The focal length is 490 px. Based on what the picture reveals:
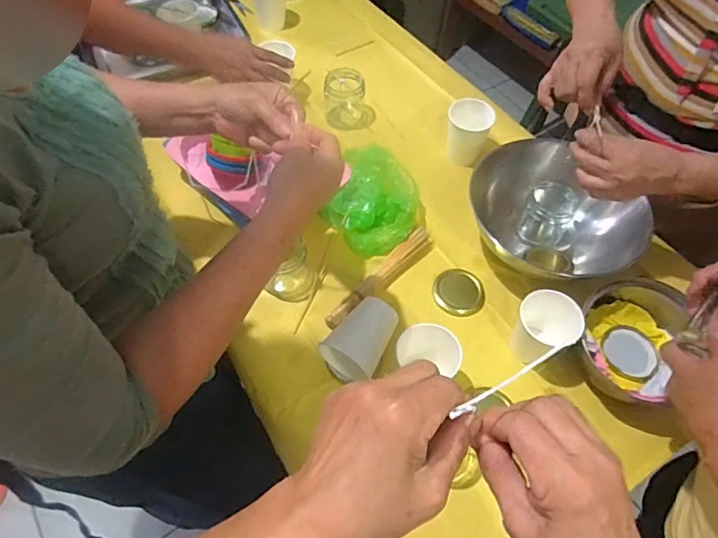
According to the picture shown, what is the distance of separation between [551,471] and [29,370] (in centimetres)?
28.8

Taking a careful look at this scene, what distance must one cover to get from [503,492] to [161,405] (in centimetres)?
23.5

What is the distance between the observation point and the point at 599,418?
0.603 metres

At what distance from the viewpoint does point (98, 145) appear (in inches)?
14.14

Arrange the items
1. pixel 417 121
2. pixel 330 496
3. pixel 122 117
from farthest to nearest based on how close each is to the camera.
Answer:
pixel 417 121 > pixel 122 117 > pixel 330 496

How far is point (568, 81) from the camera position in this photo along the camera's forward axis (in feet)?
1.868

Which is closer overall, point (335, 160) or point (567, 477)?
point (567, 477)

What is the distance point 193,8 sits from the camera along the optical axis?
851 millimetres

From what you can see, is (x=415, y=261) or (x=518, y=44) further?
(x=518, y=44)

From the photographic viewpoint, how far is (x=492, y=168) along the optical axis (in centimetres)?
68.7

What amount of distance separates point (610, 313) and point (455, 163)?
31.4 cm

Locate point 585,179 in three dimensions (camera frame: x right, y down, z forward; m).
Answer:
(0.270, -0.107, 0.588)

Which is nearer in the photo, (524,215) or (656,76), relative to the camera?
(656,76)

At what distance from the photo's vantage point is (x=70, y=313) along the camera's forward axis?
29.7 cm

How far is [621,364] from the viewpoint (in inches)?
24.50

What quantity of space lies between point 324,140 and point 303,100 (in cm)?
42.3

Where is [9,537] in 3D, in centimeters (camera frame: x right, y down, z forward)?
(-73.0, 56.0, 102.9)

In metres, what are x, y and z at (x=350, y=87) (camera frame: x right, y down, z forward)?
(-0.014, -0.294, 0.801)

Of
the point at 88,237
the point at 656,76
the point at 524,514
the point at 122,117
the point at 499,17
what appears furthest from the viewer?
the point at 499,17

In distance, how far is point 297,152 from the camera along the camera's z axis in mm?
449

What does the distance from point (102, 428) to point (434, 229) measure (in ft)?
1.783

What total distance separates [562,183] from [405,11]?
129.7 cm

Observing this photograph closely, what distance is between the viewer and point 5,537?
1030mm
